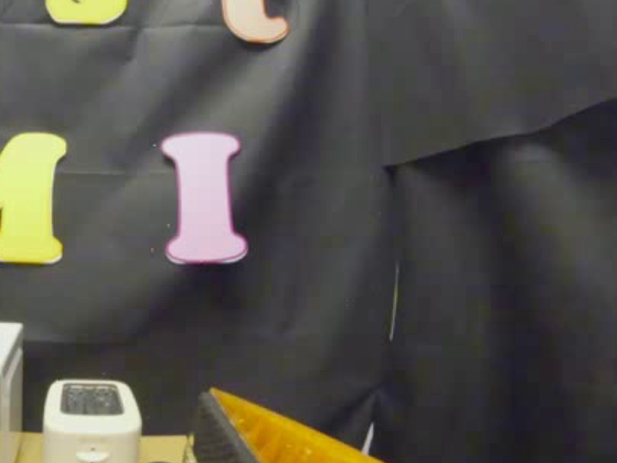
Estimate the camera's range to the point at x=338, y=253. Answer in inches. I'd say 43.5 in.
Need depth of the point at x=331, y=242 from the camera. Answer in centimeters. 110.2 cm or so.
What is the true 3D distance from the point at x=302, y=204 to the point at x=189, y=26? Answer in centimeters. Approximately 52.6 cm.
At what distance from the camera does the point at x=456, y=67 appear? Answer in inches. It's roughly 37.3 in from the lens.
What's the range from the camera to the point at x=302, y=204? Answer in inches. Close to 43.0 in.
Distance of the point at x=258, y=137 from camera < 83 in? yes
